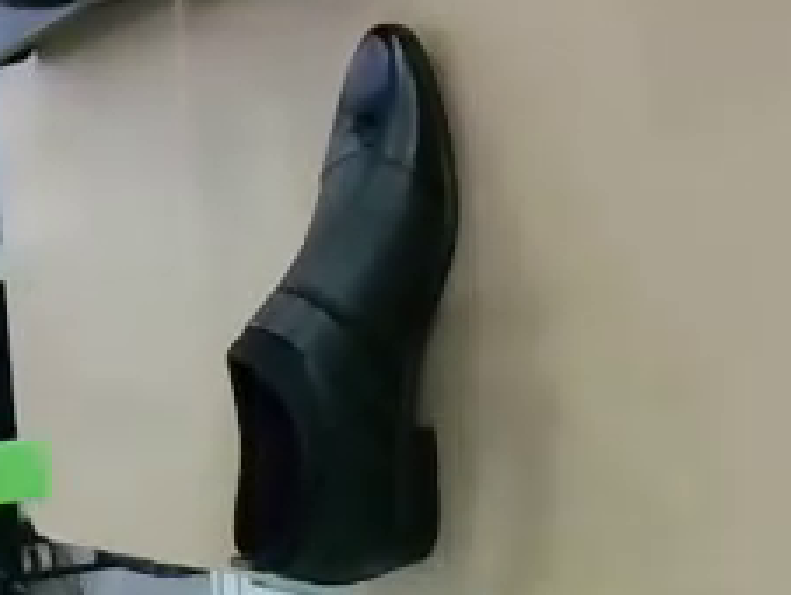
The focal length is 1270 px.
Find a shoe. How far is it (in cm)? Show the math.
Pixel: (327, 365)
Endpoints: (324, 583), (358, 45)
Apparent span = sqrt((358 - 324)^2 + (583 - 45)^2) = 539 px
Physical span: about 26.3 cm
Distance from the camera = focal length * physical span / apparent span = 1270 * 26.3 / 539 = 62.0 cm
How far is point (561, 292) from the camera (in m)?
0.56
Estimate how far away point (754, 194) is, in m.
0.47
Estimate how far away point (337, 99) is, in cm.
66.0
